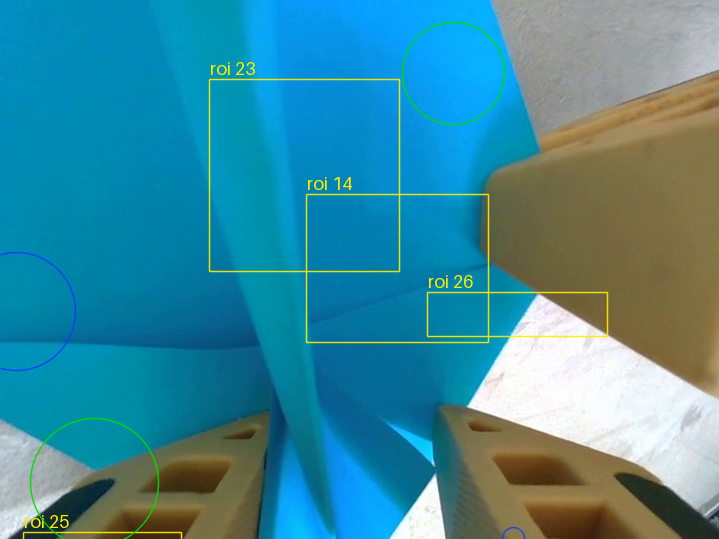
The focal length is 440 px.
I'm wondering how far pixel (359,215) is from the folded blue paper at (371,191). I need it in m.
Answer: 0.005 meters
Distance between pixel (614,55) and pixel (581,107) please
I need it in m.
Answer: 0.018 meters
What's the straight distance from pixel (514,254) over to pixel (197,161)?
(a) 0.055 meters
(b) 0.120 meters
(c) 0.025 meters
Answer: a
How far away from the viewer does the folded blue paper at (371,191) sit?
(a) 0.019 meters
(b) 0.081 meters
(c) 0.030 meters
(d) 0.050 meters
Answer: b
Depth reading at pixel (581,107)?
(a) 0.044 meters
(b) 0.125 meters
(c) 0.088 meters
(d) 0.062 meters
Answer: b
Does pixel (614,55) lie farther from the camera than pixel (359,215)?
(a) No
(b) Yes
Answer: b
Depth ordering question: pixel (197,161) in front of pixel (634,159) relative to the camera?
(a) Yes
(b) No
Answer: b
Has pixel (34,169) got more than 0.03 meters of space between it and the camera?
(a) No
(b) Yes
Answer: b
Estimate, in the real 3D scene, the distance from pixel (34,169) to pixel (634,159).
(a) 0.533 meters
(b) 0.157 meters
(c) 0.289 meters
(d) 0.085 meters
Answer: d
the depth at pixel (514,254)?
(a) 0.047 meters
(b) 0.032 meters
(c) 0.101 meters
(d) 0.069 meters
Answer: d
